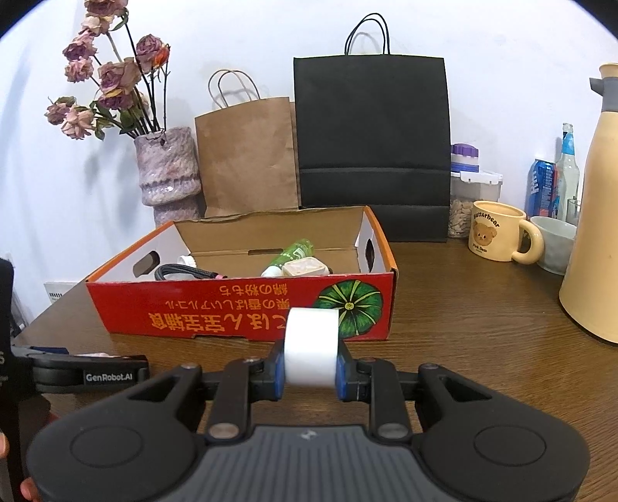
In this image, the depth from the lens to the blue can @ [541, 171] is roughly 43 centimeters.
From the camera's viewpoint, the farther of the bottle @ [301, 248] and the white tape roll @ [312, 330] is the bottle.
